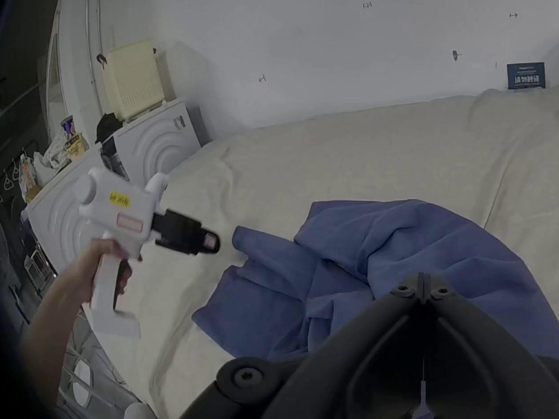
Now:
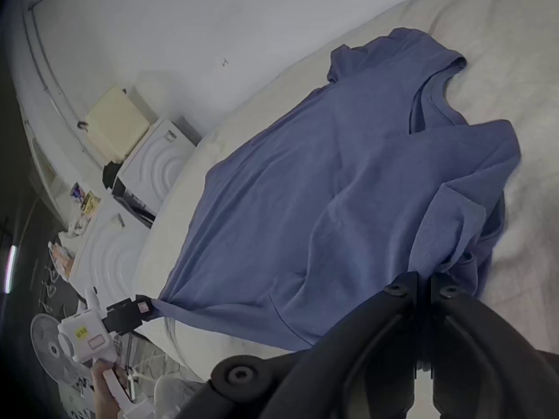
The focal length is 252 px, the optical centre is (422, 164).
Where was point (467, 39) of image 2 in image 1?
[557, 200]
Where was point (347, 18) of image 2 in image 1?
[400, 90]
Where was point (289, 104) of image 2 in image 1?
[334, 178]
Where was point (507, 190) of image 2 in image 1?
out of view
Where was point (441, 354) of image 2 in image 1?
on the gripper
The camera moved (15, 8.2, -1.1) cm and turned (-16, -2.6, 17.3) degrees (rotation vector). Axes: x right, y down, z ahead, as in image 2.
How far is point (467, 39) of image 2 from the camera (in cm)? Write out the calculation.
Same point in image 1: (557, 200)
Lens distortion: too large to triangulate
Estimated depth ~ 34.8 cm
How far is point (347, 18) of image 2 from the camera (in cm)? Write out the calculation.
Same point in image 1: (400, 90)
Lens distortion: too large to triangulate
Estimated depth ~ 99.2 cm
